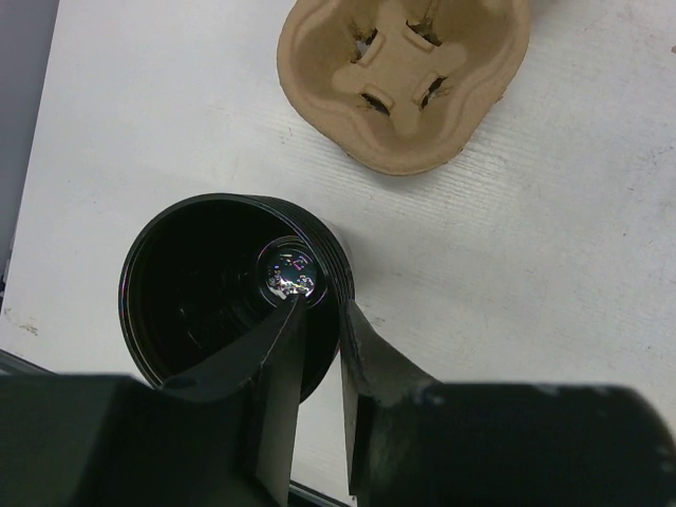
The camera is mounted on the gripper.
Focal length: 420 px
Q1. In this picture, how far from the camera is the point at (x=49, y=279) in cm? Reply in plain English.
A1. Around 32.0cm.

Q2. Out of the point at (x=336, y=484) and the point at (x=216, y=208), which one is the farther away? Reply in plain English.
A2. The point at (x=336, y=484) is the farther one.

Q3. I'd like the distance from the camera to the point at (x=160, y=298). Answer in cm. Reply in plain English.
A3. About 17.4cm from the camera.

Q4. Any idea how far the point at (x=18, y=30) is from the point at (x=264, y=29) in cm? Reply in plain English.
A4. 19.1cm or so.

